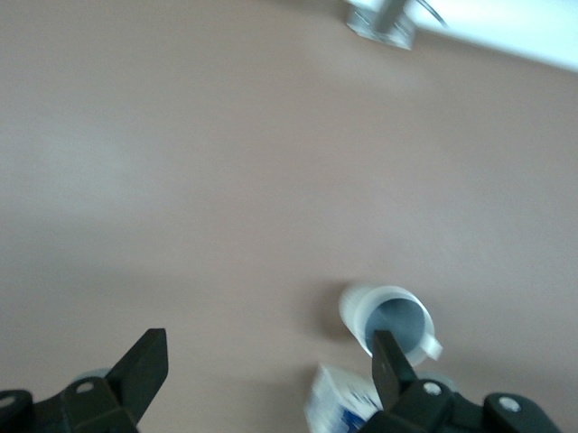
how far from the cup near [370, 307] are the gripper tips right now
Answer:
about 24.3 cm
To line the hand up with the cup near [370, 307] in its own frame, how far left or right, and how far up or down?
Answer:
9.7 cm to the right, then 5.3 cm down
